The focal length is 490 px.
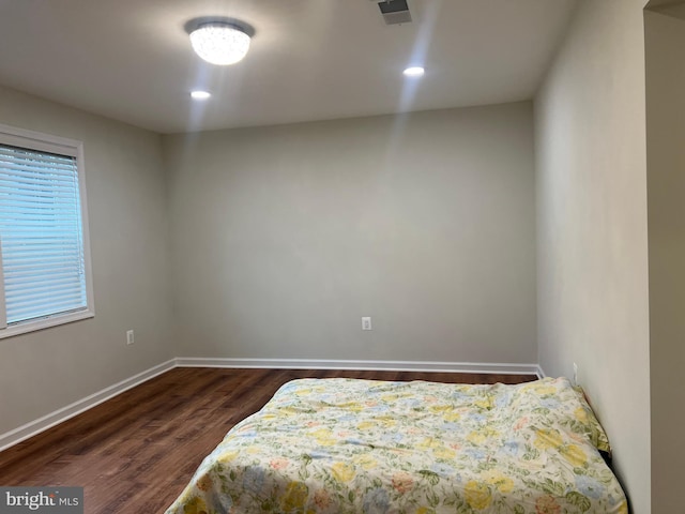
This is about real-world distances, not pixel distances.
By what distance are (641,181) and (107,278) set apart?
395cm

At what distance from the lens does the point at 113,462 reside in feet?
9.61

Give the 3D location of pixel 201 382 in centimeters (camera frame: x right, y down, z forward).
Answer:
(-127, 114, 447)

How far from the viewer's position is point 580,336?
2535mm

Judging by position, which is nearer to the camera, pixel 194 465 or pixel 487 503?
pixel 487 503

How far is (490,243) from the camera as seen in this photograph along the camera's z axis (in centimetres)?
434

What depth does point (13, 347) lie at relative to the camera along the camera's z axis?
10.8 ft

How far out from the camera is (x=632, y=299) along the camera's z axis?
1649 mm

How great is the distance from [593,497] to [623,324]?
61 centimetres

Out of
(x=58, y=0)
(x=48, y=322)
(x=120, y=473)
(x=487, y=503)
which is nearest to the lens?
(x=487, y=503)

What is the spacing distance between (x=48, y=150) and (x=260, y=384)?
2.48m

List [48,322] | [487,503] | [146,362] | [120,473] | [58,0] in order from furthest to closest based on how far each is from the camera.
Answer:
1. [146,362]
2. [48,322]
3. [120,473]
4. [58,0]
5. [487,503]

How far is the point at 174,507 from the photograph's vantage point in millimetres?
1982

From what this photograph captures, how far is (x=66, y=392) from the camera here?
369cm

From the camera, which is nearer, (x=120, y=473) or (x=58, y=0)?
(x=58, y=0)

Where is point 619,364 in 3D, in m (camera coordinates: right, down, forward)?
(1.02, 0.40, 1.83)

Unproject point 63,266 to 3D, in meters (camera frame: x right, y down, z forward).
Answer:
(-2.13, 0.07, 3.78)

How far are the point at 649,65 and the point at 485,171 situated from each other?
2877mm

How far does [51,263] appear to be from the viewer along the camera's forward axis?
12.1 ft

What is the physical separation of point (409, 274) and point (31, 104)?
322cm

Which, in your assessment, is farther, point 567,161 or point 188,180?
point 188,180

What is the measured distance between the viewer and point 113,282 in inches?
167

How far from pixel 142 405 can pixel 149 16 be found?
2.87m
